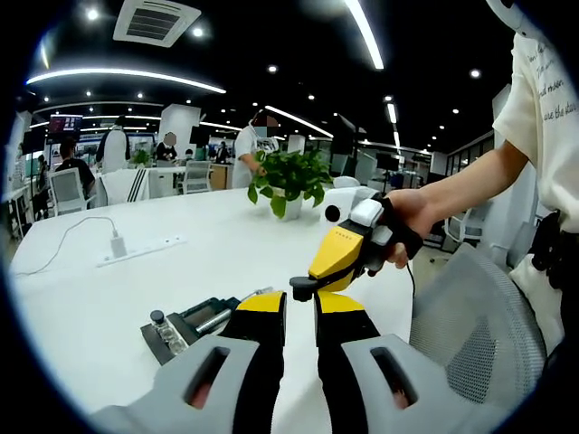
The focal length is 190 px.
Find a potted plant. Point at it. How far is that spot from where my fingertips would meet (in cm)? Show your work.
Where the fingertips would meet: at (301, 301), depth: about 11.6 cm
Potted plant: at (294, 176), depth: about 69.4 cm
Ahead = object depth - fingertip depth = 69.4 - 11.6 = 57.8 cm
Right of the fingertips: about -1.1 cm
Down from the fingertips: about -18.6 cm
Distance = sqrt(ahead^2 + right^2 + down^2) = sqrt(57.8^2 + (-1.1)^2 + (-18.6)^2) = 60.7 cm
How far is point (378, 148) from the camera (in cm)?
519.6
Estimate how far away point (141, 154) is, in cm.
208.1
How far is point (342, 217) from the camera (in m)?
0.237
